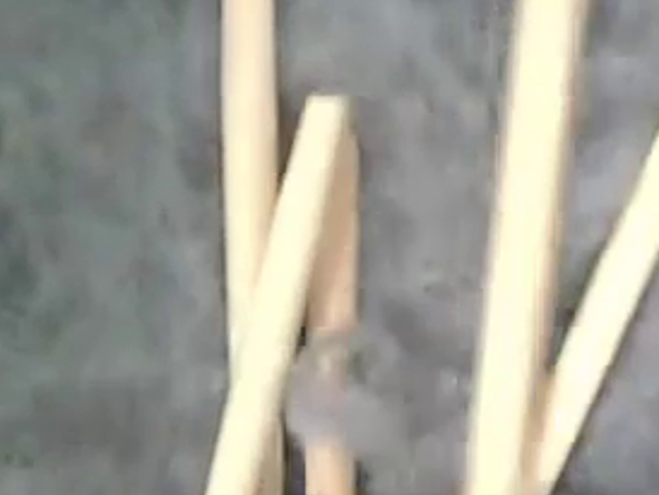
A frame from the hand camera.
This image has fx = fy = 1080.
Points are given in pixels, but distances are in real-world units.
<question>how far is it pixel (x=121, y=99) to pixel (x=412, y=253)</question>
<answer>34 mm.</answer>
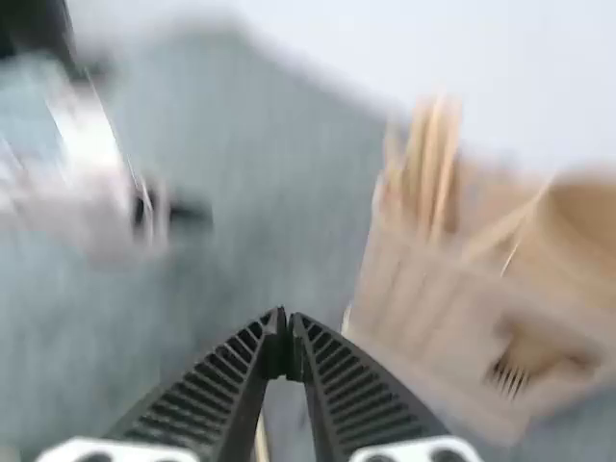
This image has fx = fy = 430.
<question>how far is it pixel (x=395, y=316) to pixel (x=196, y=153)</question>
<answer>257 mm.</answer>
